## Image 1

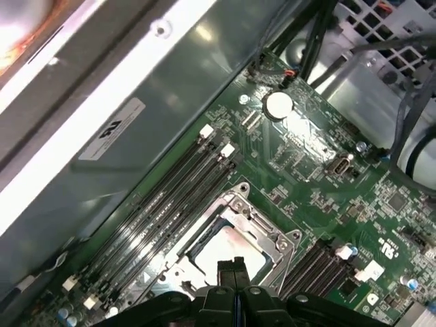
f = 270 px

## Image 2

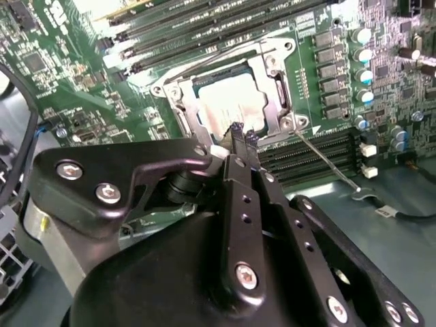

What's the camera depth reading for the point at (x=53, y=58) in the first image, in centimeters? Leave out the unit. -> 6
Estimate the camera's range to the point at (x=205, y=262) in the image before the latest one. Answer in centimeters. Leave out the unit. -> 20
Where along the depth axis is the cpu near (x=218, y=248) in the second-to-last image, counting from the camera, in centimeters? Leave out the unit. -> 20
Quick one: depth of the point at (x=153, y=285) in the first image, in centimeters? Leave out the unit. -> 21
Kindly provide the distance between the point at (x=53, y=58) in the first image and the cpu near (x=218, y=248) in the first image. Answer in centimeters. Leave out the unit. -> 17
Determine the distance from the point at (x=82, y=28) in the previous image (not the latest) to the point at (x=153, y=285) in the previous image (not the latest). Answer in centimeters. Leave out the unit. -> 19
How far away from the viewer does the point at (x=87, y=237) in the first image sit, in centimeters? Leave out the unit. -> 21
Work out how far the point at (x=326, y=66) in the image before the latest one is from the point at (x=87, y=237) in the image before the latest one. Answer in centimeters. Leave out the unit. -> 24
